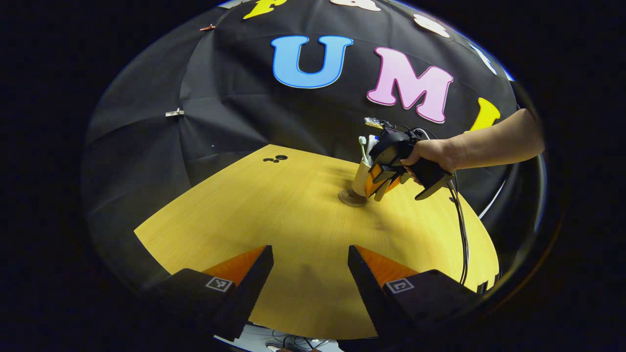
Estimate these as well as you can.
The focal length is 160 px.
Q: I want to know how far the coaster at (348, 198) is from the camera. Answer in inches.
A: 18.1
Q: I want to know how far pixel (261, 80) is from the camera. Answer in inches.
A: 20.3
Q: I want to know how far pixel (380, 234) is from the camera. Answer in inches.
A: 13.2
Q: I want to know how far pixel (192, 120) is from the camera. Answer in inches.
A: 20.1
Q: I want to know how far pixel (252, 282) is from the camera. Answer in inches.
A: 3.4
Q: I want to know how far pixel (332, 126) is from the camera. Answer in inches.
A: 24.5
